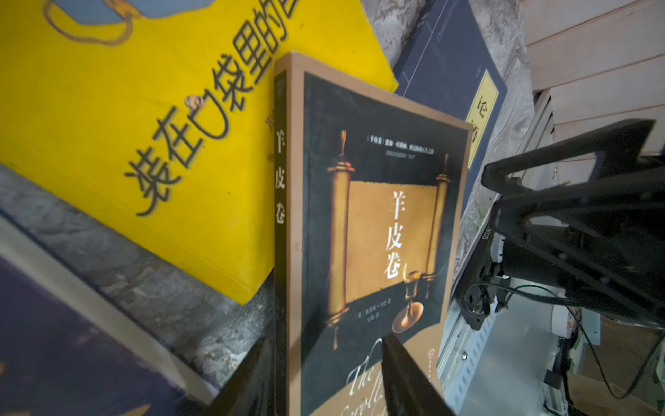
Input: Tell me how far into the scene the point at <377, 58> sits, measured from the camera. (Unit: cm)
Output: 13 cm or so.
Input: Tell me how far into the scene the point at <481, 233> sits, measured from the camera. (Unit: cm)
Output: 27 cm or so.
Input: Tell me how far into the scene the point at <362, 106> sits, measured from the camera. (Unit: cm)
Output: 11 cm or so.
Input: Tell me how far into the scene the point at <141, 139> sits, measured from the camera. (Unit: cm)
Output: 8 cm or so.
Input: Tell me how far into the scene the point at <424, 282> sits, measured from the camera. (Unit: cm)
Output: 16 cm or so.
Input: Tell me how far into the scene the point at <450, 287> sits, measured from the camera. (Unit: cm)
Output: 19 cm or so.
